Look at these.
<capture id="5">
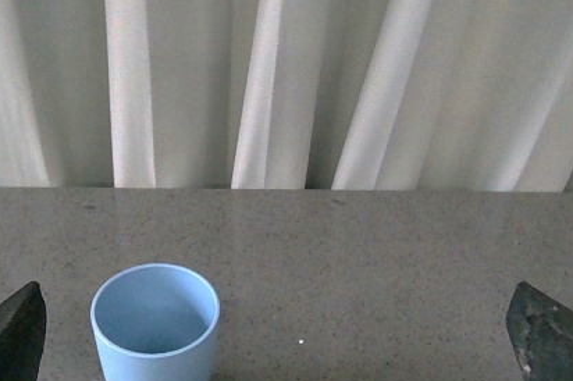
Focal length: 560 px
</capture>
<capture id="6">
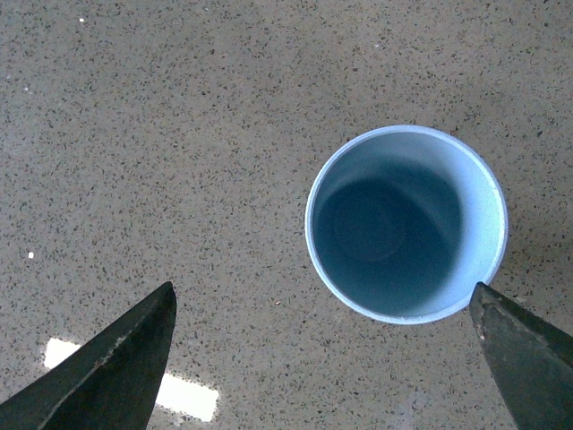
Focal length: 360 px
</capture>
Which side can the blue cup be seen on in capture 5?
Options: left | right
left
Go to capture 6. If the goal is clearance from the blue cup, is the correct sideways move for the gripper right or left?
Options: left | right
left
